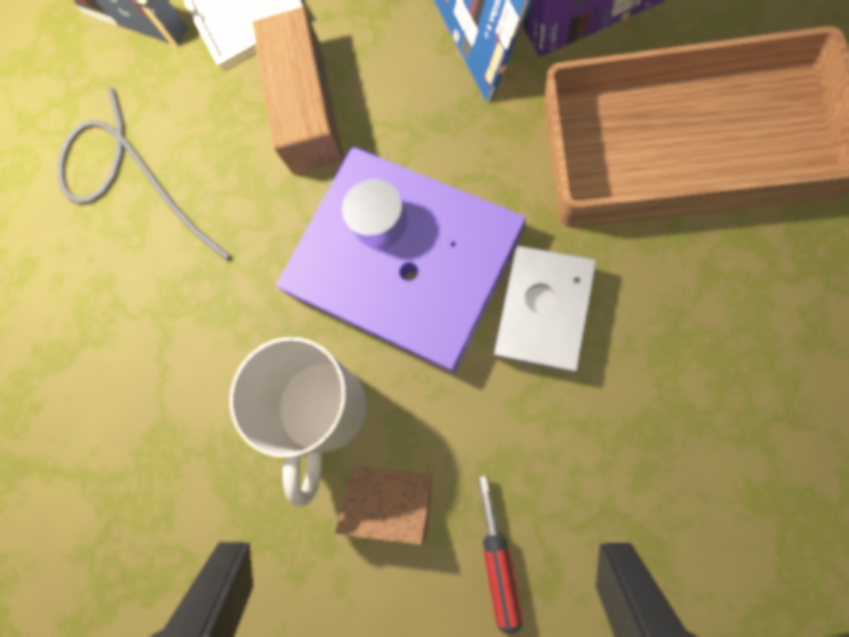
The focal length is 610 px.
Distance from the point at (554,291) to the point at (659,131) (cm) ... 15
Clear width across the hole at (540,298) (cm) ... 2
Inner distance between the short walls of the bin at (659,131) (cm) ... 19
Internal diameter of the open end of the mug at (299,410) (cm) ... 7
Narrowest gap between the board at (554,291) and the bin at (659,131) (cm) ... 3
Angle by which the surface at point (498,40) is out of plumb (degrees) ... 18
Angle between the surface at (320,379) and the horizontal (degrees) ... 0
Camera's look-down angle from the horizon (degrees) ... 75
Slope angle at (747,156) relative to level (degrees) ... 0
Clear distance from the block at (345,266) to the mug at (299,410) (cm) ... 3
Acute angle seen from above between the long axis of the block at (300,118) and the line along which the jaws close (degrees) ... 77
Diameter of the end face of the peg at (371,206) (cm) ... 4
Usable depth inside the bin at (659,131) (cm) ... 3
